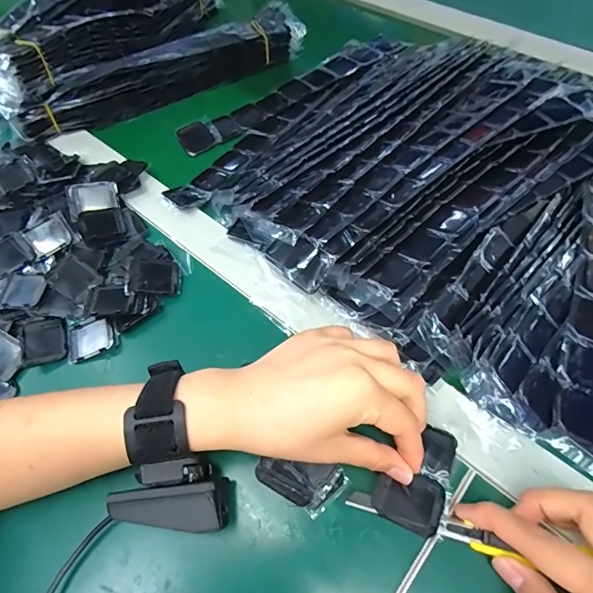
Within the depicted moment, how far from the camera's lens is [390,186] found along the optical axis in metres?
0.336

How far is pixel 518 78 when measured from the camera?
40.8 centimetres

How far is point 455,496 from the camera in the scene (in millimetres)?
278

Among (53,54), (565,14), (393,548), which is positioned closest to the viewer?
(393,548)

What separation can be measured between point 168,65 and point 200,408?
395 millimetres

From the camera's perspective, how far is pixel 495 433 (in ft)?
0.978

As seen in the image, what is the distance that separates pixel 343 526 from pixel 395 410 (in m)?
0.089

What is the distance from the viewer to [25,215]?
364 millimetres

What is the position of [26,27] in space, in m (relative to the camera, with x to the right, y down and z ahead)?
(-0.291, -0.289, 0.409)

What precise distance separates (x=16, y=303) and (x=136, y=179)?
0.523 ft

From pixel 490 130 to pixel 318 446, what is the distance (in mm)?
310

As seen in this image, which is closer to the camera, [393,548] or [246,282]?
[393,548]

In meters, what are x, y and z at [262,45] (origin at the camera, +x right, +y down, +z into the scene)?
(-0.041, -0.303, 0.479)

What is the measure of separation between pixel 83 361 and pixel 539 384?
1.108 feet

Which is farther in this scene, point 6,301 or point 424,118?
point 424,118

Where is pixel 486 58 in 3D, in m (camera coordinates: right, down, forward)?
(0.196, -0.247, 0.430)

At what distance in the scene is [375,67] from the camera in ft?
1.588

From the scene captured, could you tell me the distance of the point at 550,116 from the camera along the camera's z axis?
0.378 m

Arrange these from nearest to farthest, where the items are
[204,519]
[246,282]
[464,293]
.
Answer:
[204,519], [464,293], [246,282]

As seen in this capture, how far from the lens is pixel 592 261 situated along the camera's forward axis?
1.071 feet

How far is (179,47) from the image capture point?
0.447m

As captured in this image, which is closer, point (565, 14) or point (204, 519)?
point (204, 519)

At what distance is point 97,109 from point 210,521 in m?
0.432
